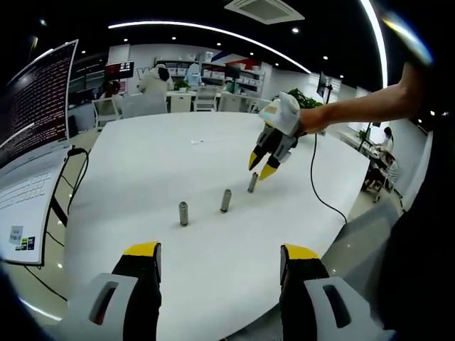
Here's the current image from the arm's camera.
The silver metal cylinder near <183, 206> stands 2.2 in high.
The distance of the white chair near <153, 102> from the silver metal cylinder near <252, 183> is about 47.3 in.
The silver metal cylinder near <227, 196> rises 2.2 in from the table.
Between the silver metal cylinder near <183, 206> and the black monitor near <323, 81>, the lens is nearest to the silver metal cylinder.
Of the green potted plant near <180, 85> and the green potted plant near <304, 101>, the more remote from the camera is the green potted plant near <180, 85>.
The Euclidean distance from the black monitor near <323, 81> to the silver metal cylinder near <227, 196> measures 93.7 in.
